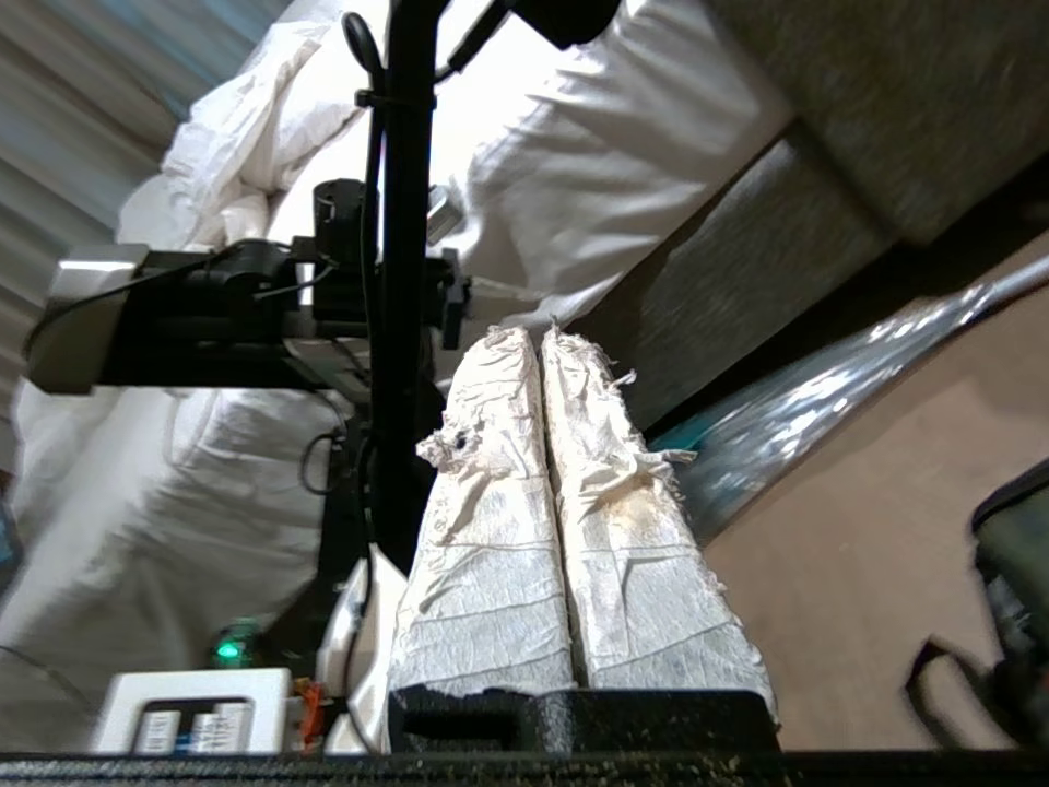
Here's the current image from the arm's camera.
The length of the grey textured cushion near column 775, row 242 is about 13.0 inches.
Looking through the camera, the grey textured cushion near column 775, row 242 is about 32.2 inches away.
